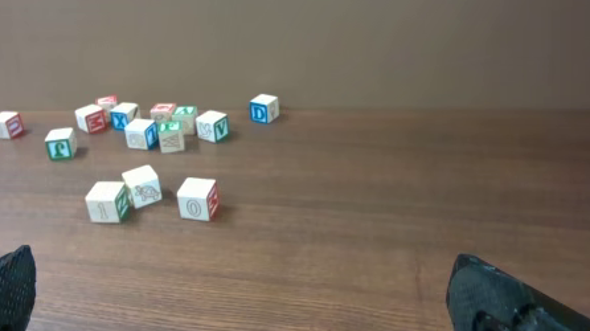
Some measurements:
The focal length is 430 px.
Operator: How far does the hand have to reach forward to get level with the lettered cube @ (142, 178)? [cm] Format: JSON
Robot: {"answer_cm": 30.2}
Operator: Quick one: lateral offset from the jaws to the lettered cube @ (142, 178)? [cm] Format: JSON Positive means right.
Robot: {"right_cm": -10.4}
